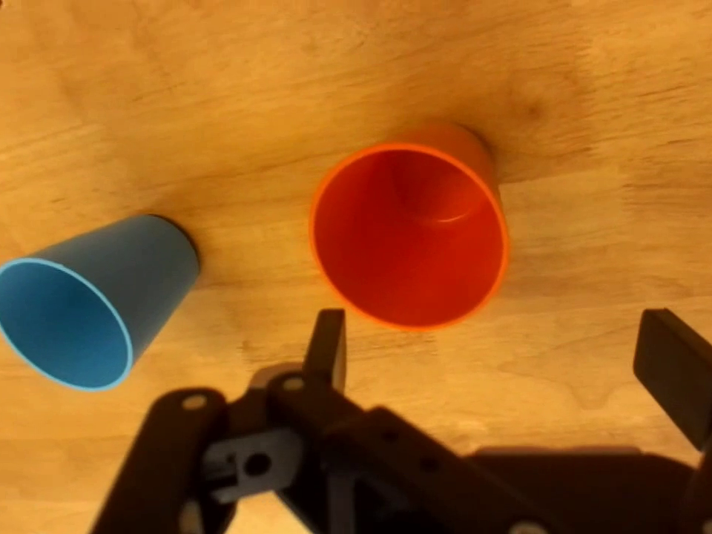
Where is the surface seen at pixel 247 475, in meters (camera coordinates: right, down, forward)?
(-0.022, 0.043, 0.113)

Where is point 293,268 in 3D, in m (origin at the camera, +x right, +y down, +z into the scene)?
(-0.037, 0.001, 0.329)

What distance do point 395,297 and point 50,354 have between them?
19.9cm

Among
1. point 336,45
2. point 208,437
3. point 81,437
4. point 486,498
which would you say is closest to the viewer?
point 486,498

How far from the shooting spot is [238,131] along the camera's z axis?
29.7 cm

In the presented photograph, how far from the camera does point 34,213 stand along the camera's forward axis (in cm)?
36.7

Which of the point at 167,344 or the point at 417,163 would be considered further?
the point at 167,344

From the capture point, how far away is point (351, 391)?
1.191 ft

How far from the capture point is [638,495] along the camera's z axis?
0.271ft

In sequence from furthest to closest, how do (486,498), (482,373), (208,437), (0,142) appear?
1. (0,142)
2. (482,373)
3. (208,437)
4. (486,498)

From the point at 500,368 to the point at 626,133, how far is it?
15.0 cm

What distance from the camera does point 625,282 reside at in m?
0.27

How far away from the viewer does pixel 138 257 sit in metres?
0.30

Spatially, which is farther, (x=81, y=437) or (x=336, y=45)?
(x=81, y=437)

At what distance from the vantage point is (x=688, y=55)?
8.65 inches

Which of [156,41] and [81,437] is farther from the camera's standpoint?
[81,437]

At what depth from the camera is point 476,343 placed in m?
0.32

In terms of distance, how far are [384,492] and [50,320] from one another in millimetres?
290

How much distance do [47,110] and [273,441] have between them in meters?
0.29

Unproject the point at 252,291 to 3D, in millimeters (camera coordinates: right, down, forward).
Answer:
(-64, 16, 346)

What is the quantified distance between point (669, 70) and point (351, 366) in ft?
0.79

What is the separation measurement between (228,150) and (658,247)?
230 millimetres

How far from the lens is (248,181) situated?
12.20 inches
